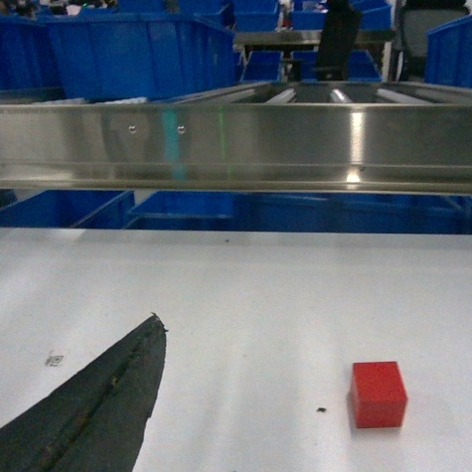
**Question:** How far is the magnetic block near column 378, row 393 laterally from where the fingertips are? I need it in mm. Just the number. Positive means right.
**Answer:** 49

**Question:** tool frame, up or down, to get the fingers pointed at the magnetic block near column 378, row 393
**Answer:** down

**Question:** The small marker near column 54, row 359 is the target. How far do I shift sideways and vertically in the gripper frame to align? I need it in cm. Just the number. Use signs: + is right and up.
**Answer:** (-23.4, -20.6)

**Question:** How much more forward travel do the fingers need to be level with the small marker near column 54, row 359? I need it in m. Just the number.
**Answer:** 0.181

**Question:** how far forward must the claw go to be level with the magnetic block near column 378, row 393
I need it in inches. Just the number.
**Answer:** 4.7

